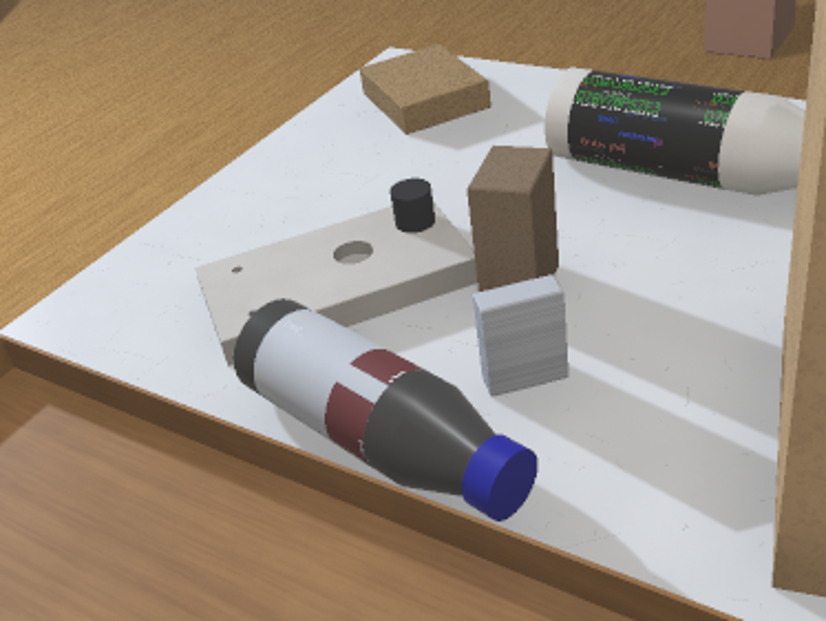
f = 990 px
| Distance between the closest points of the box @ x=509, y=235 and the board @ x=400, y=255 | 0.5 cm |
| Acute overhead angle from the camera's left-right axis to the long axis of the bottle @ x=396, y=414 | 43 deg |
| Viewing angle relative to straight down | 53 deg |
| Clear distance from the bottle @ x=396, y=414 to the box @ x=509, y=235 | 7.5 cm |
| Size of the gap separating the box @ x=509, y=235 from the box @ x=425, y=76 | 16.7 cm |
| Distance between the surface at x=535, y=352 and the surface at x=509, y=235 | 6.3 cm |
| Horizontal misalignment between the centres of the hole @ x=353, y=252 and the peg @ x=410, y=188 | 4.1 cm |
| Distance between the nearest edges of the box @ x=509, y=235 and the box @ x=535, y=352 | 3.6 cm |
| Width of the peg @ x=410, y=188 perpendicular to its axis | 2.3 cm |
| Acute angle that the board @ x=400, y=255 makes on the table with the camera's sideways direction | 21 deg |
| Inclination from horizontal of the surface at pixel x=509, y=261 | 90 deg |
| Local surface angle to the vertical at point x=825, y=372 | 0 deg |
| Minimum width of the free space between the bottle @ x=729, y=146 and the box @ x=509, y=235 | 8.3 cm |
